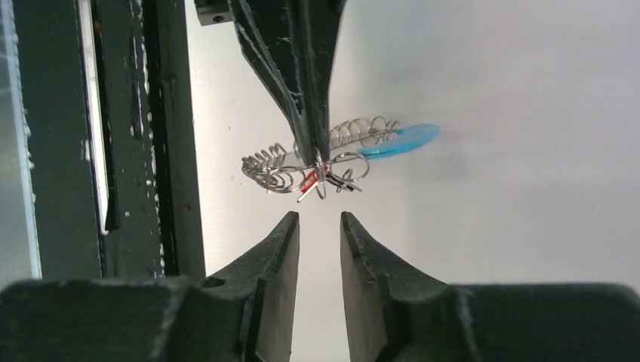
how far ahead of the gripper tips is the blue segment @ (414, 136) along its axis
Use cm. around 16.2 cm
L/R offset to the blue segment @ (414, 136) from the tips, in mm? 96 mm to the right
